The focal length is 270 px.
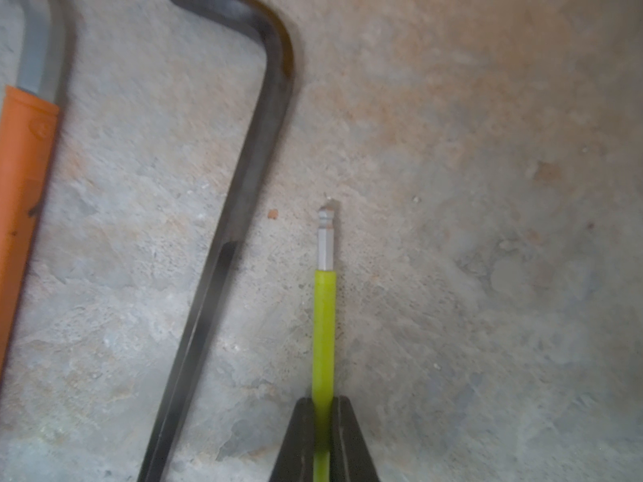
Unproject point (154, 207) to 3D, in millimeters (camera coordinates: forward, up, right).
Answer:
(91, 10, -56)

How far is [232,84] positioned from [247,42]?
0.040ft

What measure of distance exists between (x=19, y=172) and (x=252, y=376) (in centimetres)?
9.6

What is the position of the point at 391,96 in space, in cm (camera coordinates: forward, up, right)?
(8.7, 4.2, 2.2)

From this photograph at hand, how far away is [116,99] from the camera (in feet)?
0.291

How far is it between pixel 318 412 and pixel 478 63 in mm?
114

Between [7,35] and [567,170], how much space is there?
182 mm

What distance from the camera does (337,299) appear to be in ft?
0.306

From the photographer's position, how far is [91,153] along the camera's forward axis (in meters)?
0.091

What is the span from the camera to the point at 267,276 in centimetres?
9.3

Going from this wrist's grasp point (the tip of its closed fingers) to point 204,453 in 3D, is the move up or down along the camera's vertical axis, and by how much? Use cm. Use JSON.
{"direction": "down", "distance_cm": 2.1}

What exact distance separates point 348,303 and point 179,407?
72mm

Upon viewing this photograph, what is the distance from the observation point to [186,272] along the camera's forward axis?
93 mm

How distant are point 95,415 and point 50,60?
4.53 inches

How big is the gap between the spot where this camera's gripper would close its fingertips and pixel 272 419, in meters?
0.021

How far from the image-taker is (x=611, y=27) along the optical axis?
0.083m

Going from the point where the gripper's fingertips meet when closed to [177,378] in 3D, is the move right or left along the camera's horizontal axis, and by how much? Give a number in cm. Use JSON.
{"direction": "left", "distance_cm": 5.4}

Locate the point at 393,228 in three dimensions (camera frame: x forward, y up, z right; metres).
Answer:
(0.091, 0.004, 0.024)

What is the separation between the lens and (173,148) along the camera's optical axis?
0.089 m

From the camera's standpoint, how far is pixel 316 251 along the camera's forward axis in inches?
3.61

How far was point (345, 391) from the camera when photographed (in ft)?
0.316

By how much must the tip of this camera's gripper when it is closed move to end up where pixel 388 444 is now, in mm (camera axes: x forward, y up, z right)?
(5, -16, 24)
